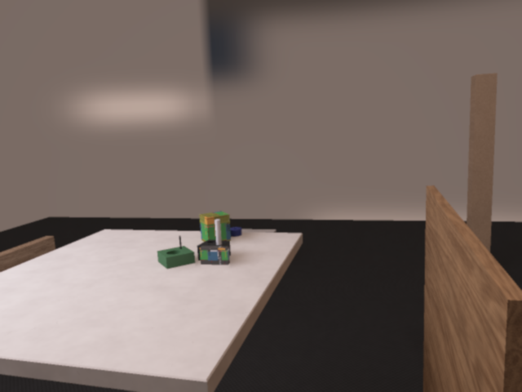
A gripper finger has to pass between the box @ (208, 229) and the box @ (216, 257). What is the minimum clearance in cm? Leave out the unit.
15.2
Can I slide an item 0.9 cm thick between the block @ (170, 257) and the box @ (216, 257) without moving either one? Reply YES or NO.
YES
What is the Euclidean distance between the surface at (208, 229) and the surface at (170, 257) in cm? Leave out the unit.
19.5
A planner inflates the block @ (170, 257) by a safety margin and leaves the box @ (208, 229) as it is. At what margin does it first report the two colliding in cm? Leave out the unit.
10.5
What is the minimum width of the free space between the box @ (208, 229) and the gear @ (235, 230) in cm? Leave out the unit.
1.6
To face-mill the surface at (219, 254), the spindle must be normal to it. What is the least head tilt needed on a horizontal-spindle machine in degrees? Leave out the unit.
0
